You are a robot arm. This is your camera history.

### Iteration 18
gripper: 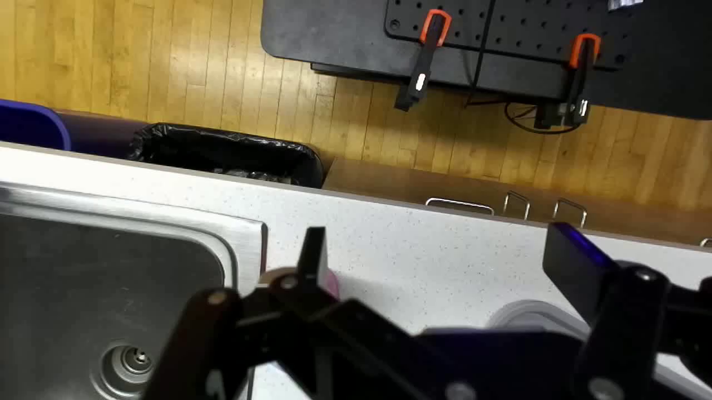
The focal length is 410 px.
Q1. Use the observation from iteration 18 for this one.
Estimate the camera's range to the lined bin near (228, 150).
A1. 0.84 m


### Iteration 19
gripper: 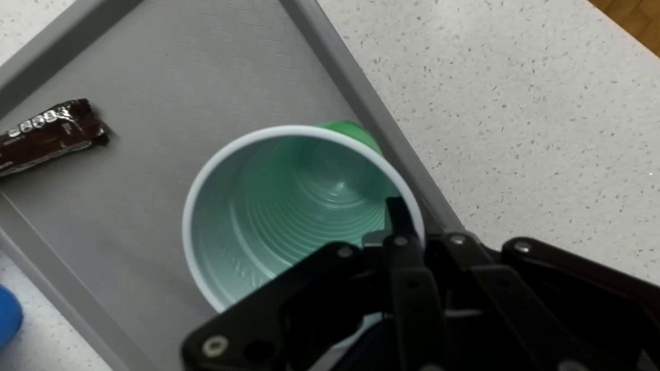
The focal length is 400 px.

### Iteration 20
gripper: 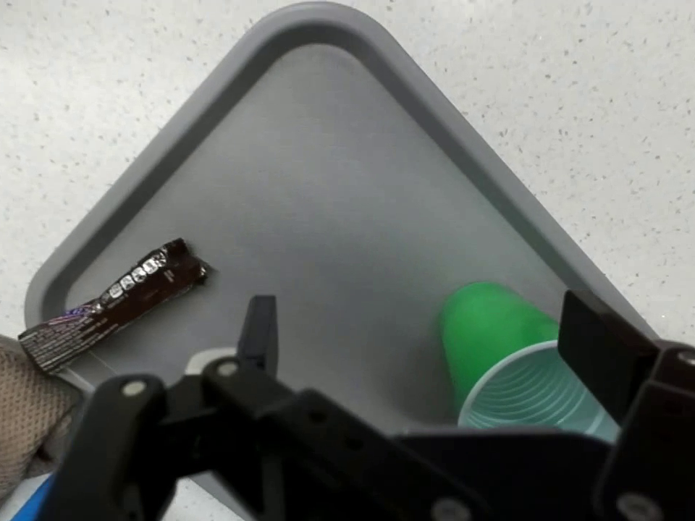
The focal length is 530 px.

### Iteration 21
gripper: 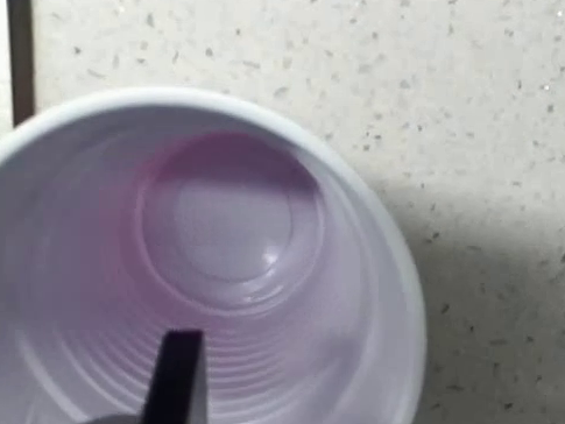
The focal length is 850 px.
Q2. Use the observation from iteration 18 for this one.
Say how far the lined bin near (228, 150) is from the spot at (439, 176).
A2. 0.66 m

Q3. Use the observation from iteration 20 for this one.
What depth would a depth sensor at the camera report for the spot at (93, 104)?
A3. 0.31 m


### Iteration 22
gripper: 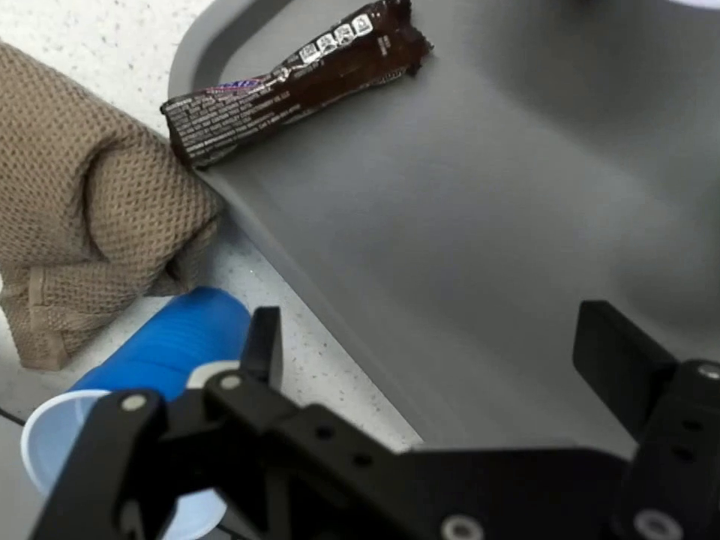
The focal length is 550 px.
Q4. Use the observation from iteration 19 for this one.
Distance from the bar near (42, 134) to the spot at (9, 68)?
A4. 0.05 m

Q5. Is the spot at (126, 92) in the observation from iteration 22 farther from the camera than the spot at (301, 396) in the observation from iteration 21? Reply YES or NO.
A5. YES


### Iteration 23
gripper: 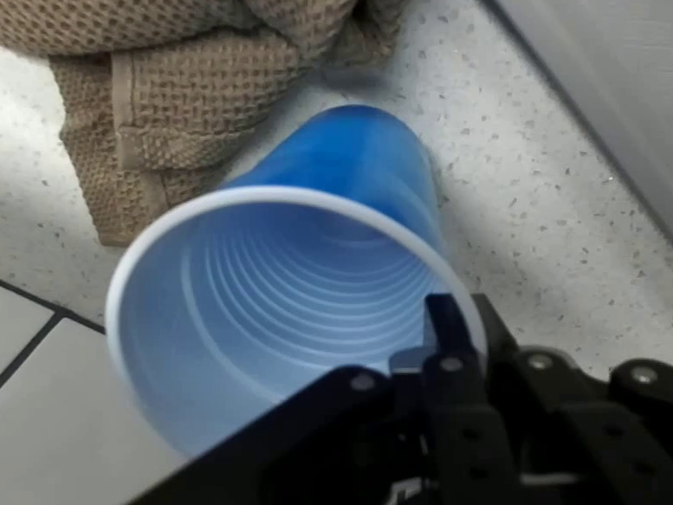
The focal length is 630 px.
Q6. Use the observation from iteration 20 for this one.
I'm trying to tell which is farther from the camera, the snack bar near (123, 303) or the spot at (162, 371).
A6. the spot at (162, 371)

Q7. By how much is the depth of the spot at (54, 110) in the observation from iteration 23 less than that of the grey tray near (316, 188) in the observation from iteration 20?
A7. 0.06 m

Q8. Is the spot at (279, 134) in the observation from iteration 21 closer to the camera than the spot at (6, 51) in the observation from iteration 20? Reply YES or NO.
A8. YES

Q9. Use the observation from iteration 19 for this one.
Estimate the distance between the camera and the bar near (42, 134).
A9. 0.28 m

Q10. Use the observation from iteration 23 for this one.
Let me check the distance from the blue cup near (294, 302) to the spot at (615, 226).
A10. 0.14 m

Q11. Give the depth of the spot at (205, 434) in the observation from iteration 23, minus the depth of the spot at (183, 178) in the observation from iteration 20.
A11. -0.15 m

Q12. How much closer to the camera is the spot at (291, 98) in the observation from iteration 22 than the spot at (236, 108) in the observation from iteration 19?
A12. 0.05 m

